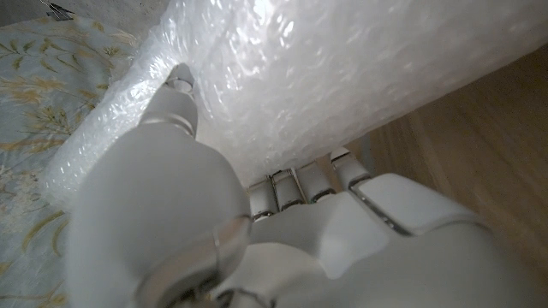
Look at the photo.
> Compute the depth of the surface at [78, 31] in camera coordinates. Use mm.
About 601 millimeters
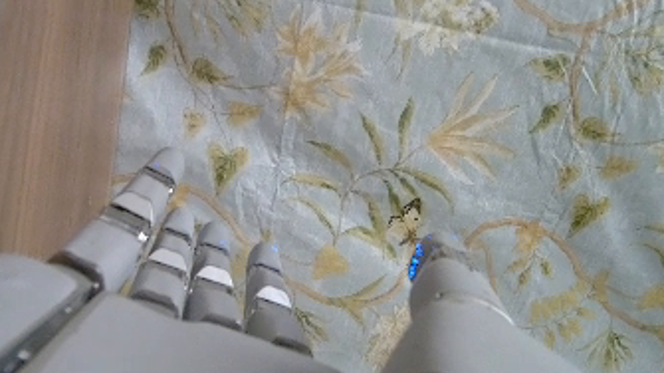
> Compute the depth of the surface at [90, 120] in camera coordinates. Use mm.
About 352 millimeters
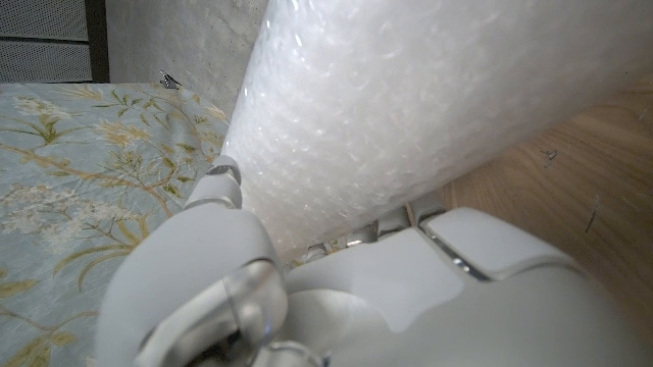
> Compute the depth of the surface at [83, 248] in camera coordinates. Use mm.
About 331 millimeters
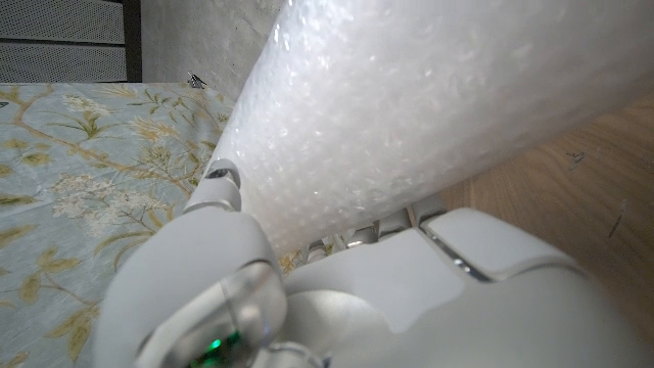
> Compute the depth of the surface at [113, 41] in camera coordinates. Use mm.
About 1163 millimeters
